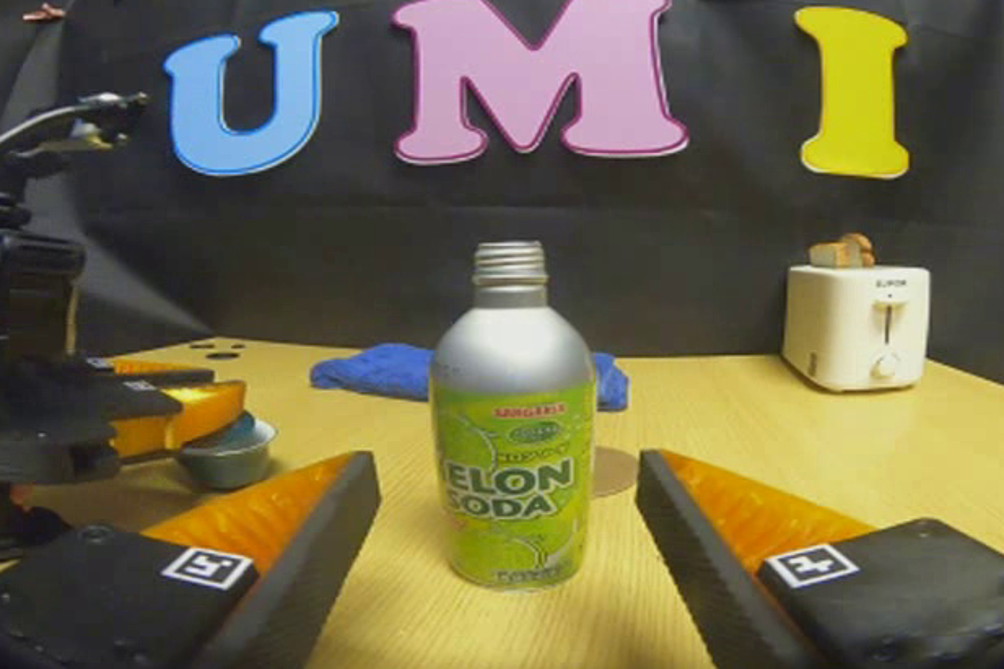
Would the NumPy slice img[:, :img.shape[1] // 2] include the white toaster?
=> no
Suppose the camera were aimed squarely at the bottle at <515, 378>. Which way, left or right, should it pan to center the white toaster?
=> right
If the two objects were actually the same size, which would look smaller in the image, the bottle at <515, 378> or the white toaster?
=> the white toaster
